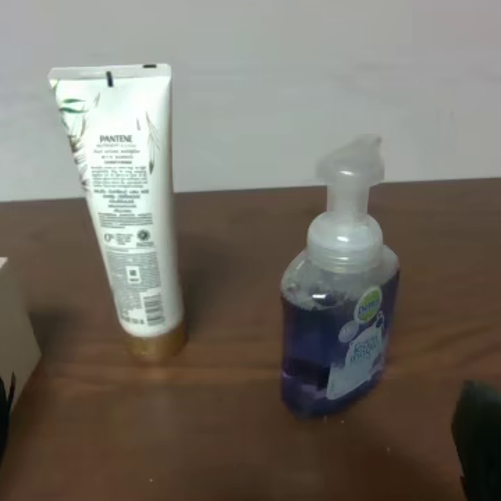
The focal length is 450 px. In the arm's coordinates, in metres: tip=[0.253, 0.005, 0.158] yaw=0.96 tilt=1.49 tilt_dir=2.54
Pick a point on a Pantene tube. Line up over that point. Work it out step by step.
Pantene tube: pixel (123, 195)
Where the gripper would land: below the picture
Error right in the picture ≈ -0.072 m
Error up in the picture ≈ 0.197 m
Picture right, in the arm's axes = (cos(yaw), sin(yaw)) = (cos(0.96), sin(0.96)) = (0.574, 0.819)
Picture up, in the arm's axes = (-sin(yaw), cos(yaw)) = (-0.819, 0.574)
Move = error right · picture right + error up · picture up = -0.072 · (0.574, 0.819) + 0.197 · (-0.819, 0.574) = (-0.203, 0.054) m
Goal = tip + move = (0.253, 0.005) + (-0.203, 0.054) = (0.050, 0.059) m
Length of the move = √((-0.203)² + 0.054²) = 0.210 m
Lined up already (within 0.02 m)? 0.210 ≥ 0.02, so no
